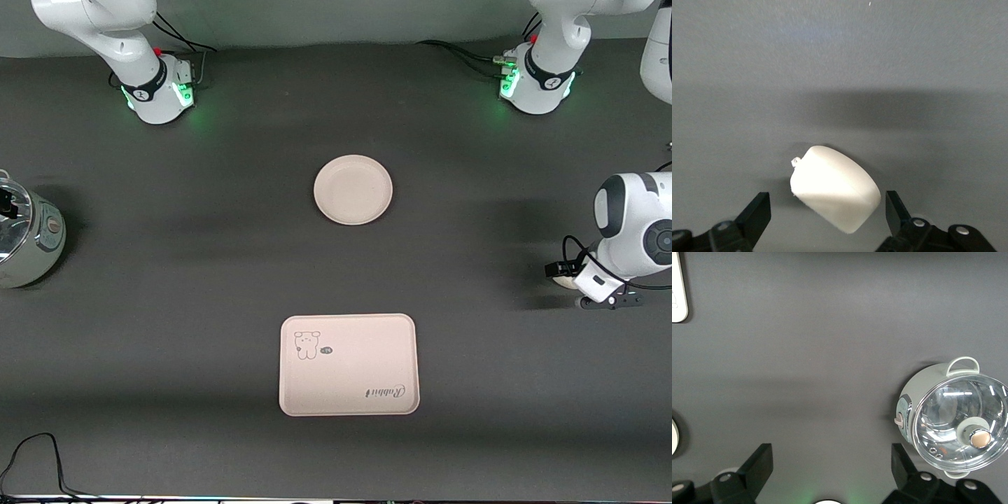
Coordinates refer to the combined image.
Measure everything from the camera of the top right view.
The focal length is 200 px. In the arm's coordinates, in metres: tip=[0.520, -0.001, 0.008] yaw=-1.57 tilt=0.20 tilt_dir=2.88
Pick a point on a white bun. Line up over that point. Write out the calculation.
White bun: at (835, 189)
Going straight down, the gripper lands at: (828, 205)
Offset right in the picture ≈ 0.008 m
Offset up in the picture ≈ 0.028 m
Picture right, in the arm's axes = (cos(yaw), sin(yaw)) = (cos(-1.57), sin(-1.57)) = (0.001, -1.000)
Picture up, in the arm's axes = (-sin(yaw), cos(yaw)) = (1.000, 0.001)
Move = offset right · picture right + offset up · picture up = 0.008 · (0.001, -1.000) + 0.028 · (1.000, 0.001) = (0.028, -0.008) m
New position = tip + move = (0.520, -0.001) + (0.028, -0.008) = (0.548, -0.009) m
Length of the move = √(0.028² + (-0.008)²) = 0.029 m
Lined up before the move (within 0.02 m)? 0.029 ≥ 0.02, so no
